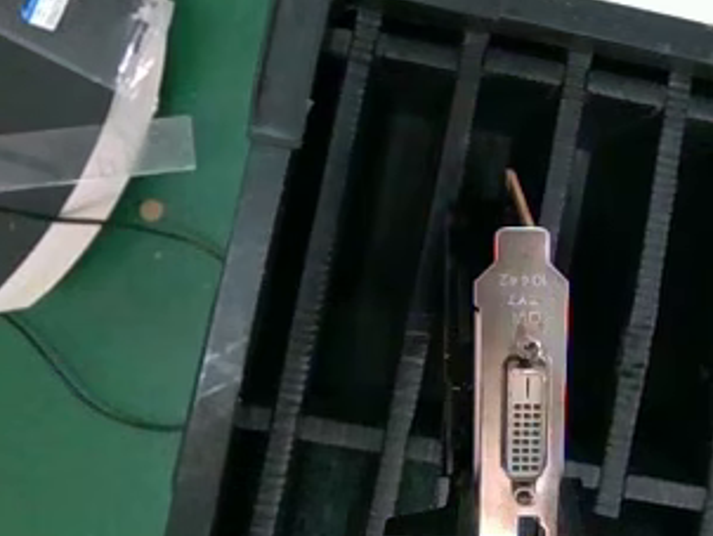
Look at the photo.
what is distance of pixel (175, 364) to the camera 114.5 cm.
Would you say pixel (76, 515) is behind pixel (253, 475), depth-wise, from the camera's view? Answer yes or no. Yes.
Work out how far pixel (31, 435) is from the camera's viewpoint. 115.0 cm.
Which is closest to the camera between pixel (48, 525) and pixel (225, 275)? Pixel (225, 275).
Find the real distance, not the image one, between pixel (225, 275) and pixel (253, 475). 7.9 cm.
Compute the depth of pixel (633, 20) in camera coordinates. 31.0 cm.
